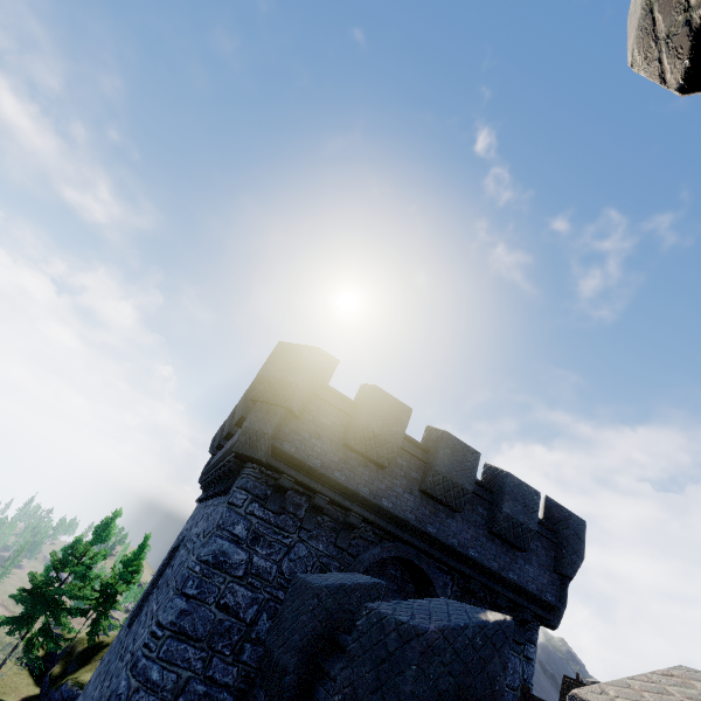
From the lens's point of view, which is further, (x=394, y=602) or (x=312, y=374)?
(x=312, y=374)

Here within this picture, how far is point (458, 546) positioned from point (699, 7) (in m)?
10.9

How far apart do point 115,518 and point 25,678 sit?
1522 centimetres

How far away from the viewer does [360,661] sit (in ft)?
14.0

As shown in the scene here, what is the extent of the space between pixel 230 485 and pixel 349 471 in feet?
10.0

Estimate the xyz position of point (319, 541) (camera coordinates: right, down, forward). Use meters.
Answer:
(-0.75, 4.68, 9.05)

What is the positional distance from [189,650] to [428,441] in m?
7.47

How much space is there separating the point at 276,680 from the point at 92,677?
11.7 meters

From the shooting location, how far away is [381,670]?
12.9 ft

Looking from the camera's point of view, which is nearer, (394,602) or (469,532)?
(394,602)

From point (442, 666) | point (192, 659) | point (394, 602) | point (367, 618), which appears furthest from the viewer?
point (192, 659)

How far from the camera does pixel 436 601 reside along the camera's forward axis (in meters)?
5.11

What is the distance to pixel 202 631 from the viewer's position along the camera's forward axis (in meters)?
7.48

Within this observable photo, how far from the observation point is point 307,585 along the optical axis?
6572mm

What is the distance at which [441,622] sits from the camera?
4.02m

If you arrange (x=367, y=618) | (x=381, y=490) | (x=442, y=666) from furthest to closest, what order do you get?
(x=381, y=490) → (x=367, y=618) → (x=442, y=666)

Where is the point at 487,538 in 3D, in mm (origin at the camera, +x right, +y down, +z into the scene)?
(3942, 5396, 10552)

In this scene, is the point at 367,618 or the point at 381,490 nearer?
the point at 367,618

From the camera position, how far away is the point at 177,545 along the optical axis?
12436 millimetres

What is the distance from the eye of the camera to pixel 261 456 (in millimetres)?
8703

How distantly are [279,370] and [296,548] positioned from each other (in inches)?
169

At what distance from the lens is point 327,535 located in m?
9.19

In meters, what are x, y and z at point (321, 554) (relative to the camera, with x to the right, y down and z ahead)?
(-0.68, 4.95, 8.96)
